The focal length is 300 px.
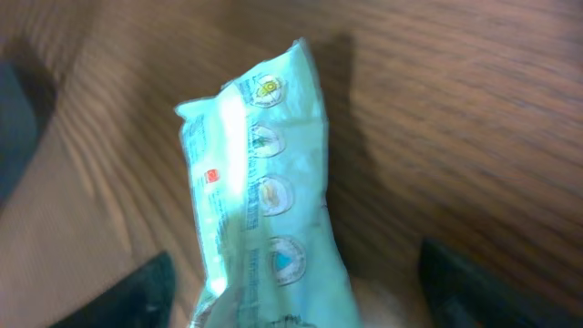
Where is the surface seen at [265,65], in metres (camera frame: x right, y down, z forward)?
(-0.009, -0.036, 0.108)

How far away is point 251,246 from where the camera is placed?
0.081 metres

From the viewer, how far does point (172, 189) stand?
6.64 inches

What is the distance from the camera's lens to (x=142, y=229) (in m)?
0.174

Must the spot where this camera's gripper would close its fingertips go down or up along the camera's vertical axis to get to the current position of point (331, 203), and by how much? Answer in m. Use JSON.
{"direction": "up", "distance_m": 0.018}

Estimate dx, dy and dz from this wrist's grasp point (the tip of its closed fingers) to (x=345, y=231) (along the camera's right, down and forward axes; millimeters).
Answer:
(22, -8, 20)

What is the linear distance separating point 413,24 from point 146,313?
0.137 metres

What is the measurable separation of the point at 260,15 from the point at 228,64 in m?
0.032

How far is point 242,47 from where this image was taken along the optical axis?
166mm

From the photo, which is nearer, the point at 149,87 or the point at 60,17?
the point at 149,87

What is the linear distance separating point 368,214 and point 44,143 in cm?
29.5

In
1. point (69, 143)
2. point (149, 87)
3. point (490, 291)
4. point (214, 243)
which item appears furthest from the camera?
point (69, 143)

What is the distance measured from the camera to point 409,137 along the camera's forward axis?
111mm

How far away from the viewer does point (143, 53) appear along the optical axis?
216 mm

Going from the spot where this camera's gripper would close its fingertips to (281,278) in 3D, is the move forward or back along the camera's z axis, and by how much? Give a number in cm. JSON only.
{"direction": "back", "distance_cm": 2.0}

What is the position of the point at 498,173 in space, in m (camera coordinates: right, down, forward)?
(0.068, 0.004, 0.095)

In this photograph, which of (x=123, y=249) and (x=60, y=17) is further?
(x=60, y=17)

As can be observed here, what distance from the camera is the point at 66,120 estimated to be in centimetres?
25.3

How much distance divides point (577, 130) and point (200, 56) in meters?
0.179

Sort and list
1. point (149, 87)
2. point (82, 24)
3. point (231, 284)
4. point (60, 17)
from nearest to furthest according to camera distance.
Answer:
point (231, 284), point (149, 87), point (82, 24), point (60, 17)

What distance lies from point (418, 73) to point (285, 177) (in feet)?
0.226

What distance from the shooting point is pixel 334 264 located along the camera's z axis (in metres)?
0.086

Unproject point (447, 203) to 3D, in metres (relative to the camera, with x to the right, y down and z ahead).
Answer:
(0.054, 0.014, 0.100)

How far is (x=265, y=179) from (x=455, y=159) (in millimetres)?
66

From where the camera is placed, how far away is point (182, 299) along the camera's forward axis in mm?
147

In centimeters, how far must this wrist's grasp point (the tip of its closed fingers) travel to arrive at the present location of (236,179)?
3.5

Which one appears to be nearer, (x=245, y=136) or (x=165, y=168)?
(x=245, y=136)
